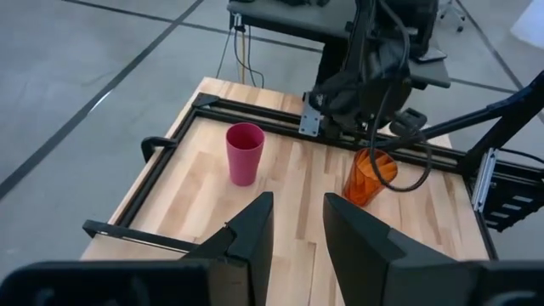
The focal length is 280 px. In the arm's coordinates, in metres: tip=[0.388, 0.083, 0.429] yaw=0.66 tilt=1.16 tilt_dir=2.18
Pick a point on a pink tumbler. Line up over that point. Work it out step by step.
Pink tumbler: pixel (244, 154)
Going straight down, the gripper lands: below the image
Error right in the image ≈ -0.038 m
Error up in the image ≈ 0.318 m
Image right, in the arm's axes = (cos(yaw), sin(yaw)) = (cos(0.66), sin(0.66)) = (0.790, 0.613)
Image up, in the arm's axes = (-sin(yaw), cos(yaw)) = (-0.613, 0.790)
Move = error right × image right + error up × image up = -0.038 × (0.790, 0.613) + 0.318 × (-0.613, 0.790) = (-0.225, 0.228) m
New position = tip + move = (0.388, 0.083) + (-0.225, 0.228) = (0.163, 0.311) m
Distance to move = √((-0.225)² + 0.228²) = 0.320 m
Lined up already (within 0.02 m)? 0.320 ≥ 0.02, so no
